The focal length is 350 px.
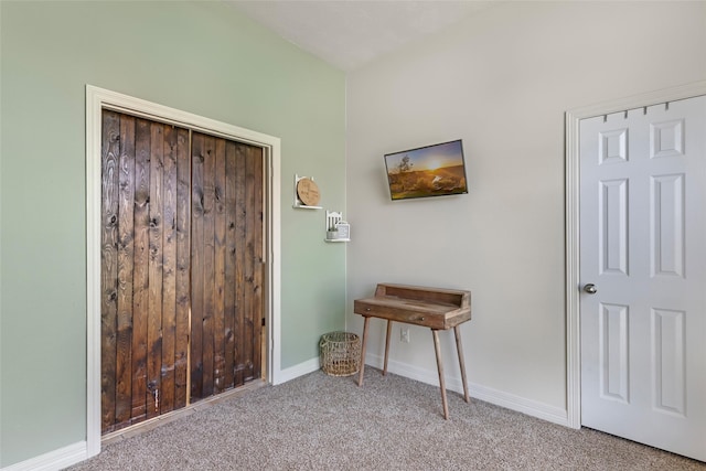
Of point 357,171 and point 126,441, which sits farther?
point 357,171

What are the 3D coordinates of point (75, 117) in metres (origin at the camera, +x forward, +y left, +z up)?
(1.90, 1.51, 0.64)

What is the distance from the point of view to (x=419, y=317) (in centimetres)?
240

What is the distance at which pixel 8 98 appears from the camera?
5.57ft

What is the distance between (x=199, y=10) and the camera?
95.0 inches

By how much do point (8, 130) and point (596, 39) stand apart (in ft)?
10.8

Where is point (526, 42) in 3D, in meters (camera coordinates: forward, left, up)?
(2.40, -1.20, 1.33)

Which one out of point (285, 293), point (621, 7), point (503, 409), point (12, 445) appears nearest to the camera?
point (12, 445)

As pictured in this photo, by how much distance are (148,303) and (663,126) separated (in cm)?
327

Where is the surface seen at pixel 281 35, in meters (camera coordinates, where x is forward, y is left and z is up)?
(2.93, 0.60, 1.68)

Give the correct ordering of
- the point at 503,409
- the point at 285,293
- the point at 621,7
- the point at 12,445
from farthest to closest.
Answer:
the point at 285,293 > the point at 503,409 > the point at 621,7 > the point at 12,445

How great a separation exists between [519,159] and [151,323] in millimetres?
2732

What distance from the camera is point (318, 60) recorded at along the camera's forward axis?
3.26 metres

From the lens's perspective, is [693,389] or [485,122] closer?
[693,389]

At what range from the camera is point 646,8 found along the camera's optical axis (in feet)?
6.48

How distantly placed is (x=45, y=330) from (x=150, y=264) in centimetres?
62

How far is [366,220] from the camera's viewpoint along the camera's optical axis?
3.36m

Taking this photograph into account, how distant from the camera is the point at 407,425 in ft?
7.36

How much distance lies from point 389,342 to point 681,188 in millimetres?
2265

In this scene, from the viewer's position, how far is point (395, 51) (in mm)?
3125

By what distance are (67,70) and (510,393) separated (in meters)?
3.38

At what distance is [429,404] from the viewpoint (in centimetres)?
252

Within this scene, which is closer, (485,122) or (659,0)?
(659,0)
